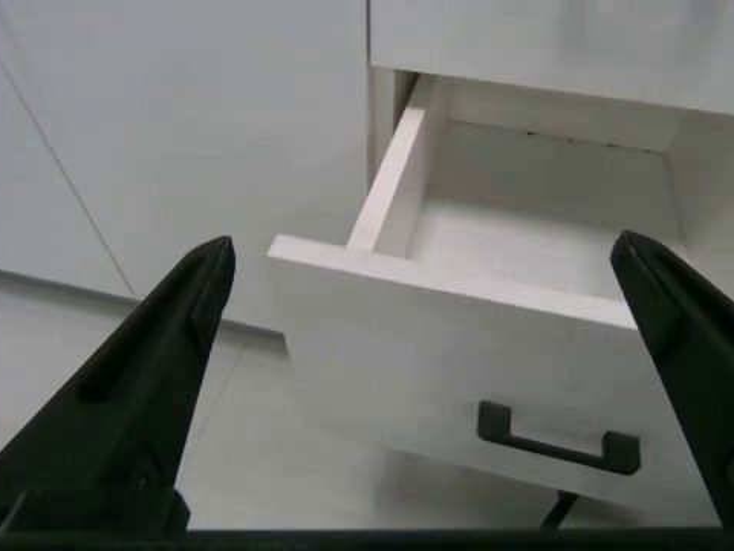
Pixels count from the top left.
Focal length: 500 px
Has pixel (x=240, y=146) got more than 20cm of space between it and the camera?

Yes

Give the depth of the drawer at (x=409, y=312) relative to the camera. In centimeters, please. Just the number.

28

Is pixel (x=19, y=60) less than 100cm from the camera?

Yes

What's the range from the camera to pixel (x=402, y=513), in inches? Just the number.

27

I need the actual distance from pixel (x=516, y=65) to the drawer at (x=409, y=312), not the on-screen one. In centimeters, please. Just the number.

23

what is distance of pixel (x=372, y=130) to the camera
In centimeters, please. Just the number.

46

